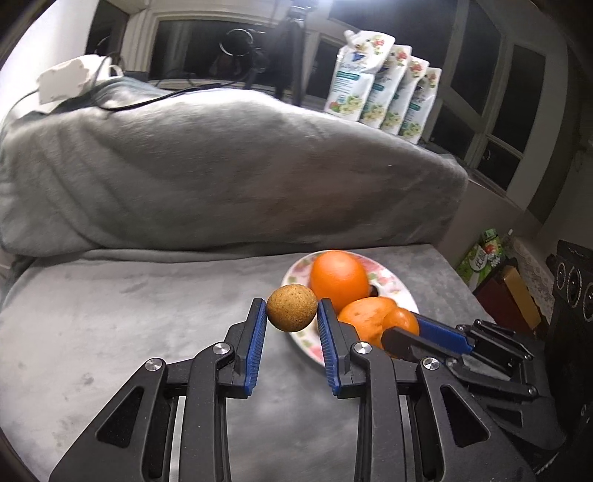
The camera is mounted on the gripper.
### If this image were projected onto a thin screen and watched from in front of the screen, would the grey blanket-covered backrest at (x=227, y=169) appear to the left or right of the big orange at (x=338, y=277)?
Left

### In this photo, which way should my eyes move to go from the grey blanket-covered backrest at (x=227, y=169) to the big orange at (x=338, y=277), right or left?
Right

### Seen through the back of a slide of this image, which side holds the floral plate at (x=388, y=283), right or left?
Left

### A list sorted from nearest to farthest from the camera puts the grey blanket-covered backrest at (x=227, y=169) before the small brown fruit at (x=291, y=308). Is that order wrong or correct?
Wrong

